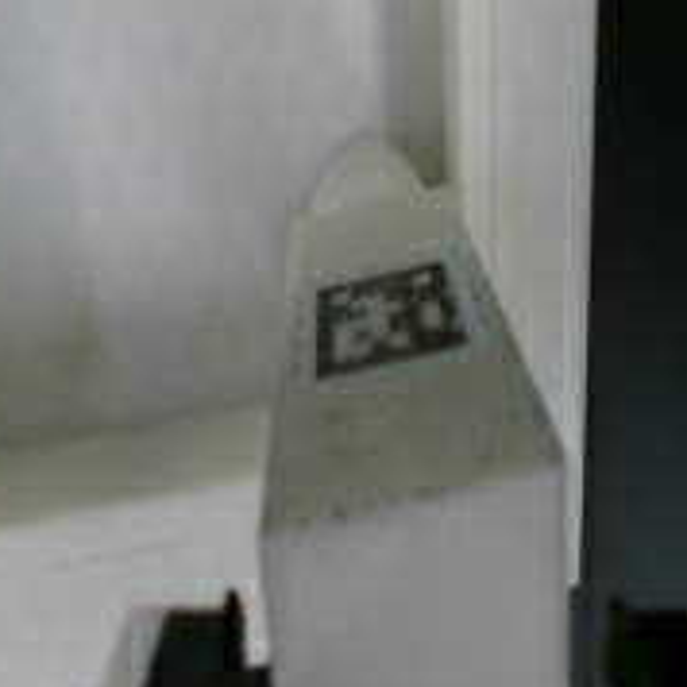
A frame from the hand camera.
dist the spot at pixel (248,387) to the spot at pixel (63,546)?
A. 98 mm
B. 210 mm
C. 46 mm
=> C
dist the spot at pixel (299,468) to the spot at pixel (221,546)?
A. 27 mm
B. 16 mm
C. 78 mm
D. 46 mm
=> C
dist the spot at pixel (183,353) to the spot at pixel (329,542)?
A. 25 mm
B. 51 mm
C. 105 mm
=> C
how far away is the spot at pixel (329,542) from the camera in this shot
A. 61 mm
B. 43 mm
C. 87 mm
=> A
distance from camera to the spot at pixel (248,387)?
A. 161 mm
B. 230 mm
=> A
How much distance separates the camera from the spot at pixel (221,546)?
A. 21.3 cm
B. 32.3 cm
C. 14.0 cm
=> C
